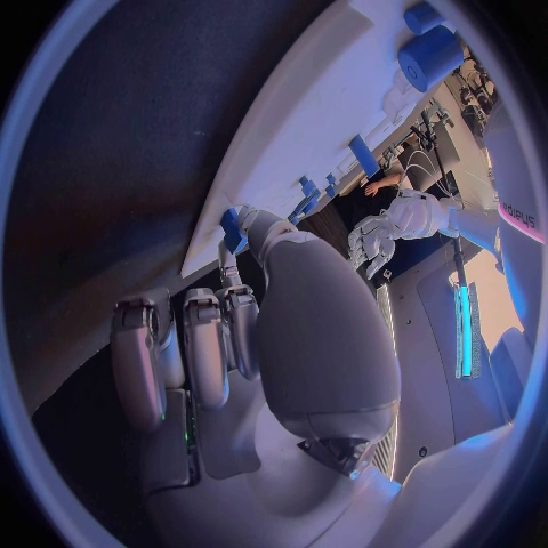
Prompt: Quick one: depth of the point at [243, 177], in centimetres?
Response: about 7.7 centimeters

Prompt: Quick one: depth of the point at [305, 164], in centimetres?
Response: about 11.4 centimeters

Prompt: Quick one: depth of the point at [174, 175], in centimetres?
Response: about 6.5 centimeters

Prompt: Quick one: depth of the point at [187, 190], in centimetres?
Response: about 8.1 centimeters

